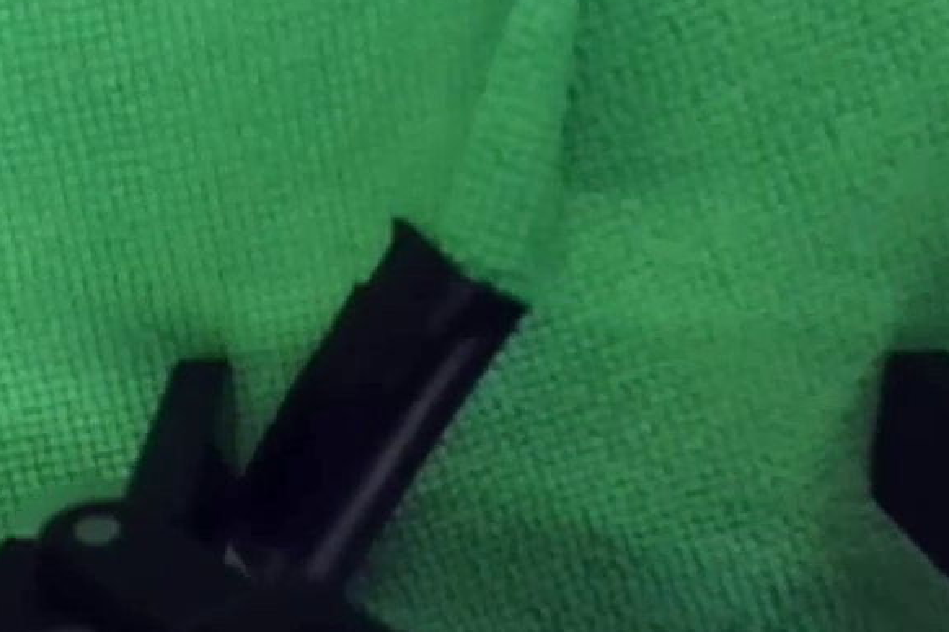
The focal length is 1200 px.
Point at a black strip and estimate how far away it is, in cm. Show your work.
Position in the image: (380, 412)
Edge pixels: (299, 375), (426, 459)
Size in the image = √((426 - 299)² + (459 - 375)²) = 152 px
Actual size ≈ 1.7 cm
Distance = focal length · actual size / size in the image = 1200 · 1.7 / 152 = 13.4 cm
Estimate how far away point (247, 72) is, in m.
0.15
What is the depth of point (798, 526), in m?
0.15
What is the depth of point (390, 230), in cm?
14.6
